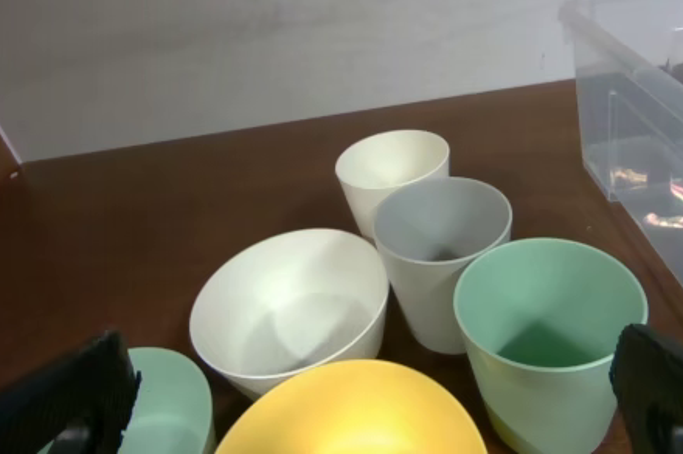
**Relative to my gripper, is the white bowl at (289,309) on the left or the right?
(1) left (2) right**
1

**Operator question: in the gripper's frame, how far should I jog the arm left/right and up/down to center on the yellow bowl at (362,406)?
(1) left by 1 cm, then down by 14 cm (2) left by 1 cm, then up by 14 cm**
1

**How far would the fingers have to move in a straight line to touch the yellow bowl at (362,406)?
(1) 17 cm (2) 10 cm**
1

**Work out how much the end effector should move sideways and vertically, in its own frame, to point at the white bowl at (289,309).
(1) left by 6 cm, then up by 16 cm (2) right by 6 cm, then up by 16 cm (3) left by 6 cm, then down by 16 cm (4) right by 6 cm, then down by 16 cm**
3

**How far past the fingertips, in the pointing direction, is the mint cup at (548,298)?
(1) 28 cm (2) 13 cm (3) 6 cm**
2

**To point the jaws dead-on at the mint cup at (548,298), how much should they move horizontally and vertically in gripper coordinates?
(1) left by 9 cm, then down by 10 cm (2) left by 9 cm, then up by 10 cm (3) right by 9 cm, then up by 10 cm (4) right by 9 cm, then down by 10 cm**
4

